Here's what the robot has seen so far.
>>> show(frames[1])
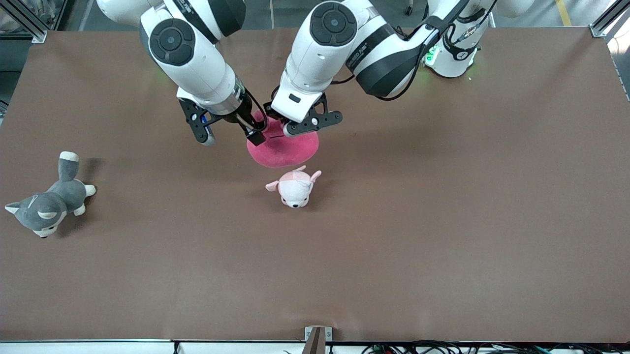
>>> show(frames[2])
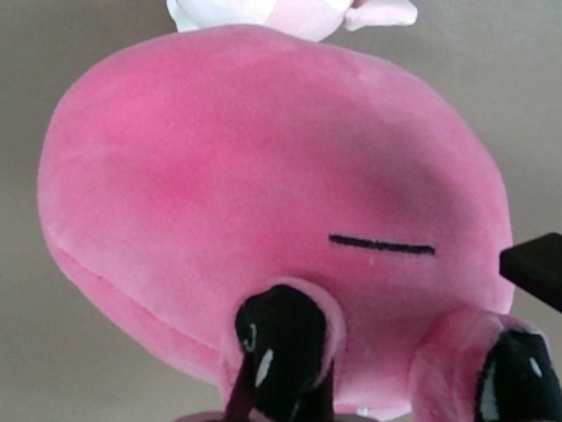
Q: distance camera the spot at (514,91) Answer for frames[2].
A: ~511 mm
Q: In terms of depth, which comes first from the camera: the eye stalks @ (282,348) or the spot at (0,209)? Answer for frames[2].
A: the eye stalks @ (282,348)
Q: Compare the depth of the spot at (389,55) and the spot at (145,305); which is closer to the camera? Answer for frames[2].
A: the spot at (145,305)
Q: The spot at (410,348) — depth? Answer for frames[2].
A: ~170 mm
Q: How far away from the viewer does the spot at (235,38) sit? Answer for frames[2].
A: ~215 mm
